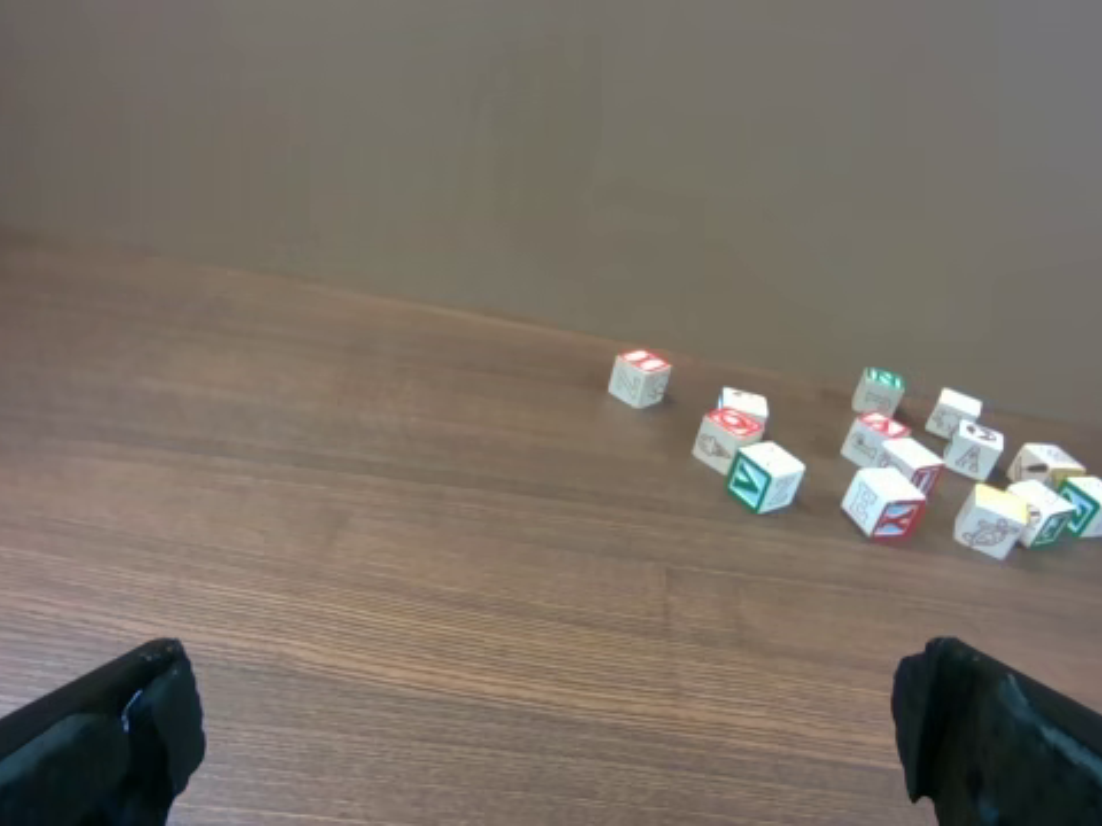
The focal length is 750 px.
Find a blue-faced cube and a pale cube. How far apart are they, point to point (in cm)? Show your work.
Blue-faced cube: at (1100, 505), depth: about 47.7 cm
Pale cube: at (995, 512), depth: about 44.0 cm
Gap in the image plane: about 9.1 cm
Depth gap = 47.7 - 44.0 = 3.7 cm
Total distance = sqrt(gap in the image plane^2 + depth gap^2) = sqrt(9.1^2 + 3.7^2) = 9.8 cm
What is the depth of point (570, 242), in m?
0.591
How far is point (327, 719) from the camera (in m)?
0.275
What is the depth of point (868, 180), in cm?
56.0
